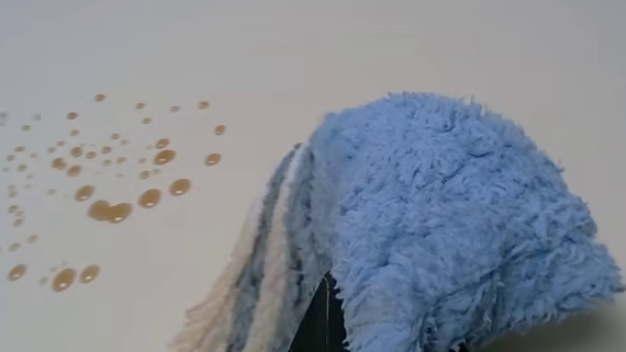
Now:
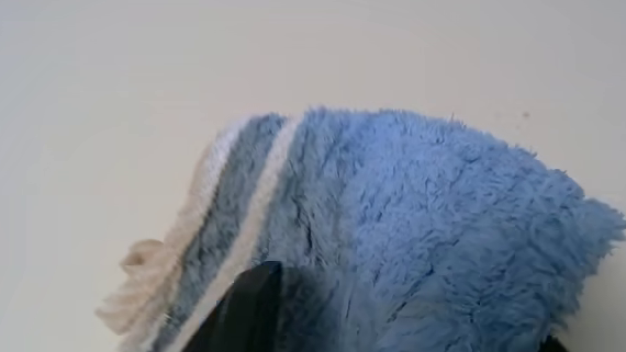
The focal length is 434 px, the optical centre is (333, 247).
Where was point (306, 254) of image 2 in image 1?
moved
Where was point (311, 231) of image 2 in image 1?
moved
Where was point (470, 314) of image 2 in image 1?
moved
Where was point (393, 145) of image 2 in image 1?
moved
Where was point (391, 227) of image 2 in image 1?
moved
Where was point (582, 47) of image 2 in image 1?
out of view
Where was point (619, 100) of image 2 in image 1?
out of view
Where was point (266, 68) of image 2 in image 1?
out of view
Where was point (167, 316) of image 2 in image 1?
moved
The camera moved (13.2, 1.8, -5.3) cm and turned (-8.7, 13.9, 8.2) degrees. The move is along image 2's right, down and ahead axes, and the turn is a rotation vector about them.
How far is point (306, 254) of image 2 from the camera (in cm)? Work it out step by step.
Match in image 1: it moved, so can't triangulate
Depth by eye ≈ 11.3 cm
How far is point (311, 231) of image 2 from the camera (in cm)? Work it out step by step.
Match in image 1: it moved, so can't triangulate
Depth by eye ≈ 11.5 cm
